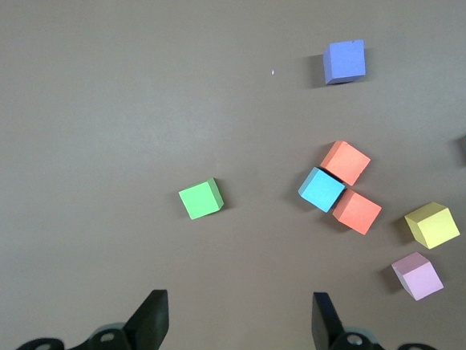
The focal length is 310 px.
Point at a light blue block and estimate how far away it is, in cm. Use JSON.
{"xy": [319, 189], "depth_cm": 58.5}
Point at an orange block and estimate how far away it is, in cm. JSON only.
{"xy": [345, 160], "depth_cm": 57.5}
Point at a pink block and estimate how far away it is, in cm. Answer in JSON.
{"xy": [415, 273], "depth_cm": 60.5}
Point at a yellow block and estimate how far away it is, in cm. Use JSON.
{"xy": [431, 224], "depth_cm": 58.8}
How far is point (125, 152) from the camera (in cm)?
64.7
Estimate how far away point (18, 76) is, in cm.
63.1
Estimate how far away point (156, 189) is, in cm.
65.7
